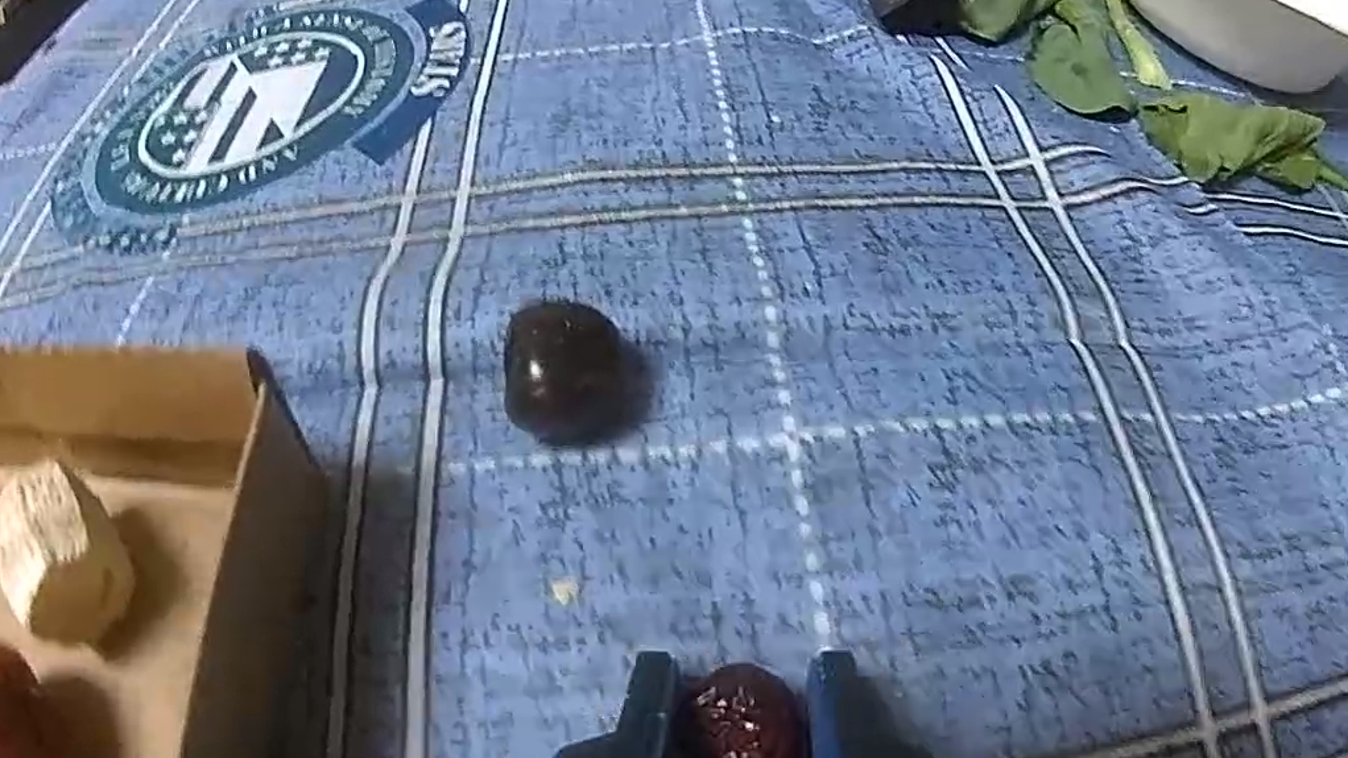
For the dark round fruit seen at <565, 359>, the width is 2.5 cm.
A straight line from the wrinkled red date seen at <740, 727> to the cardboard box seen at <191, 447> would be 11.0 cm long.
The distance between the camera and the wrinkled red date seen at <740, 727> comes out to 11.4 cm.
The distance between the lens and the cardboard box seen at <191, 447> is 12.5 cm.
